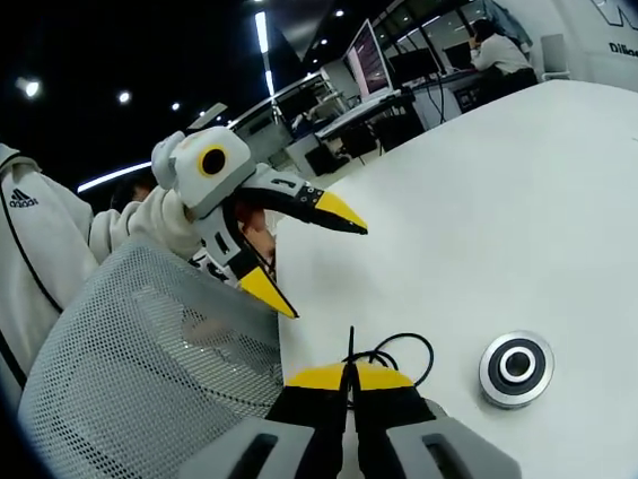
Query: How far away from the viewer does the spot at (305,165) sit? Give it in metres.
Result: about 3.680 m
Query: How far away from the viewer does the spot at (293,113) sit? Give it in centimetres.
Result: about 325.6 cm
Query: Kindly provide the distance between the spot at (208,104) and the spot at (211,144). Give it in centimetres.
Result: about 482.8 cm
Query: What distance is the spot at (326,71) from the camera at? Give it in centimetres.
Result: about 382.9 cm
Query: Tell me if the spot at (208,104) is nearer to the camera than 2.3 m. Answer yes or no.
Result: no
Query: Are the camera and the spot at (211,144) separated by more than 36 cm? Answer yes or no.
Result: no
